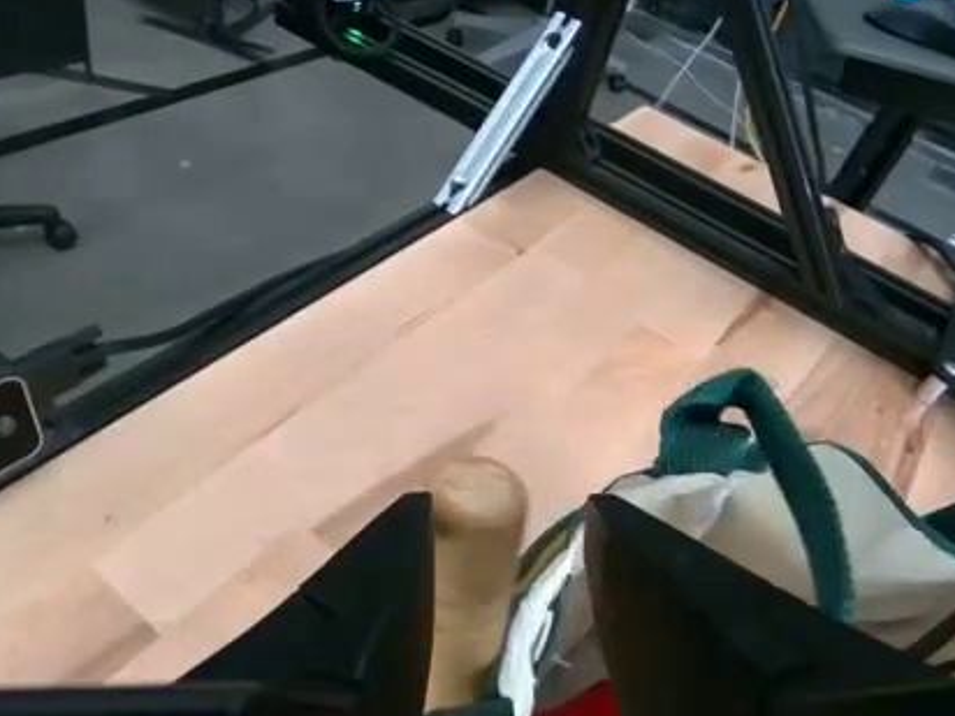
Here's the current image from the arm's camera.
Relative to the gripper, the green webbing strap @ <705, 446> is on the right.
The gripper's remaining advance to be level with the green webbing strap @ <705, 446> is 6.2cm.
